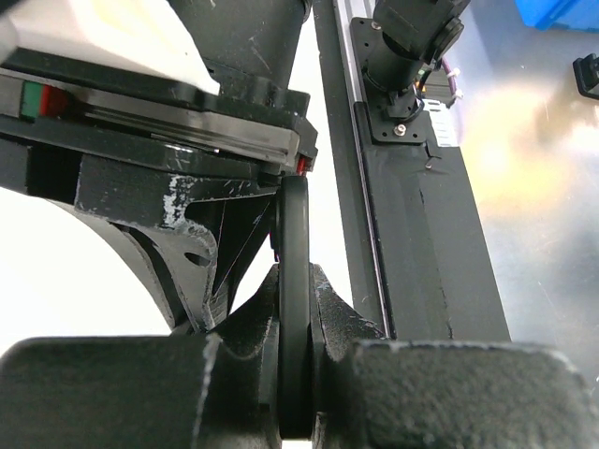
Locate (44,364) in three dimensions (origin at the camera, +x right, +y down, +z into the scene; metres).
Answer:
(-0.023, 0.012, 0.033)

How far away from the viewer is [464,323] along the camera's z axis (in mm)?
378

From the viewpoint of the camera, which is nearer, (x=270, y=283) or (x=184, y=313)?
(x=270, y=283)

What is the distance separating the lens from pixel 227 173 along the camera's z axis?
2.85 inches

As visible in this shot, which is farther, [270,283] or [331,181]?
[331,181]

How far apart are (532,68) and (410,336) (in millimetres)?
464

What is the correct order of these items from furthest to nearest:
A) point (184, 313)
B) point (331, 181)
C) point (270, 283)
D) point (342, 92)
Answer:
point (342, 92) → point (331, 181) → point (184, 313) → point (270, 283)

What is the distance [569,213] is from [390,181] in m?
0.244

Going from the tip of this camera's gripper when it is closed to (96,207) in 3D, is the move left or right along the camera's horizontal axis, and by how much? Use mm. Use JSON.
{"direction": "left", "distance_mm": 35}

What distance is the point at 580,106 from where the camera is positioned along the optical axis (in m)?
0.541

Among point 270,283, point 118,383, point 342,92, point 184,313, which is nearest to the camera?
point 118,383

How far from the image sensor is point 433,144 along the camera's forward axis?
451 millimetres

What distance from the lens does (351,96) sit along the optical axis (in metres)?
0.462

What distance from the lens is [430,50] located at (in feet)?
1.216

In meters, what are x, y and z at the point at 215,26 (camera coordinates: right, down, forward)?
(-0.020, -0.049, 0.087)

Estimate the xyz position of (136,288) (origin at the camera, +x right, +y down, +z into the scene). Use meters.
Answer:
(-0.149, 0.052, 0.330)

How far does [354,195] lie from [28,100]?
14.48 inches

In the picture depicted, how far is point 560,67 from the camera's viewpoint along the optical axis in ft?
1.849

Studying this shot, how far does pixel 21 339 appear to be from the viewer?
0.976 ft

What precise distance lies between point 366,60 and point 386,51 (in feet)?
0.188

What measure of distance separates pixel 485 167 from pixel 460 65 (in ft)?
0.545

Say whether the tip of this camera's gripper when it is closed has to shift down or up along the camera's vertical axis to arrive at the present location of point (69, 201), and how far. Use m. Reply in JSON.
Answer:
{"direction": "up", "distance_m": 0.023}

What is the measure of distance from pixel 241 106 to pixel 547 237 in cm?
48.7

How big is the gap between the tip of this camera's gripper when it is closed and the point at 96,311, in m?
0.248

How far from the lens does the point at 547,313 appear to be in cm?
40.3

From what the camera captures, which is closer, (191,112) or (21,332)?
(191,112)

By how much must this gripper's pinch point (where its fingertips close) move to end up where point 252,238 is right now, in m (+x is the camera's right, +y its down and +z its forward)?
(-0.019, -0.014, 0.008)
